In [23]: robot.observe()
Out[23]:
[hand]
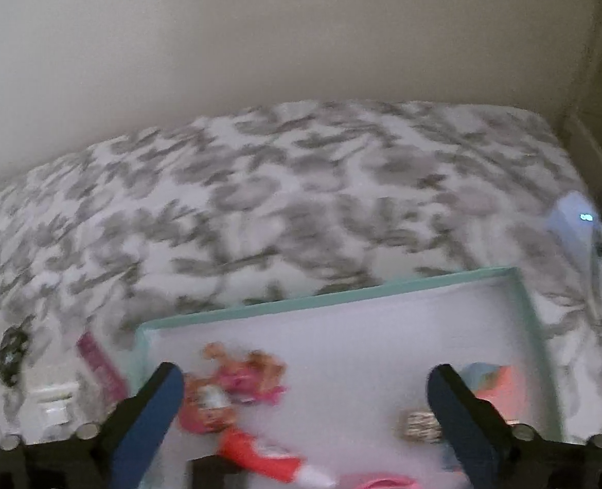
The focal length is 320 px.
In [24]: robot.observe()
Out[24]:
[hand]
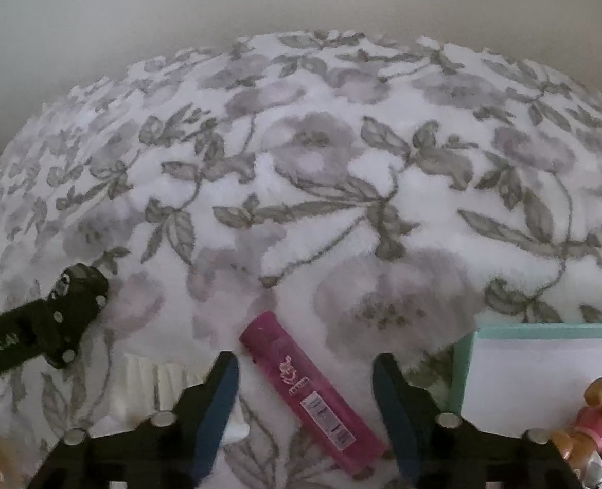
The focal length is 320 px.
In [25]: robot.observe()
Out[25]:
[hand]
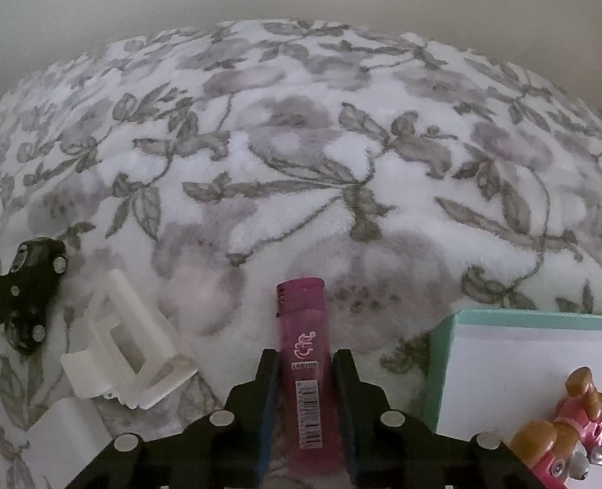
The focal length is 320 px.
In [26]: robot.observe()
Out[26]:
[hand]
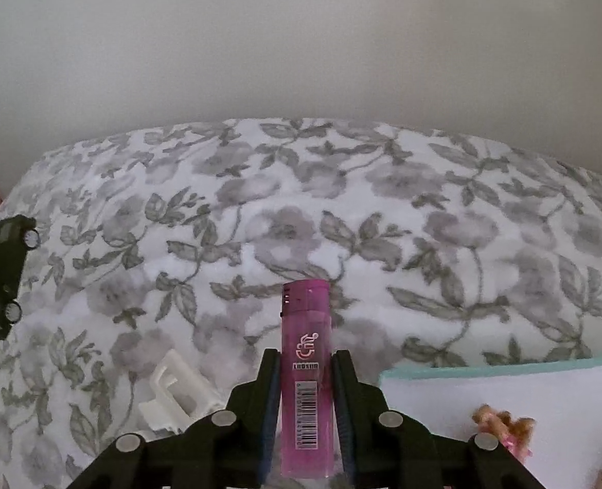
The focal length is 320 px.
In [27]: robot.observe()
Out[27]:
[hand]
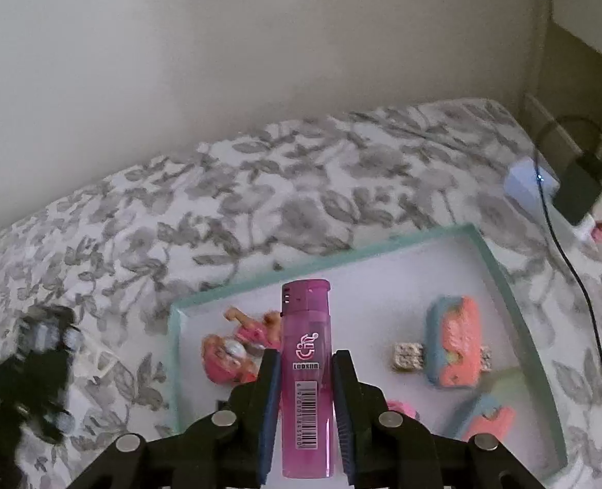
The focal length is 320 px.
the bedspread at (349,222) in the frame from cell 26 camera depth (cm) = 27
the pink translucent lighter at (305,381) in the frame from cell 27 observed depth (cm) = 11
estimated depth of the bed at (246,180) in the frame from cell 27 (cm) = 39
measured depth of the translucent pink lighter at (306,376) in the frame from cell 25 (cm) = 11
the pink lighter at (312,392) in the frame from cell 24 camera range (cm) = 12
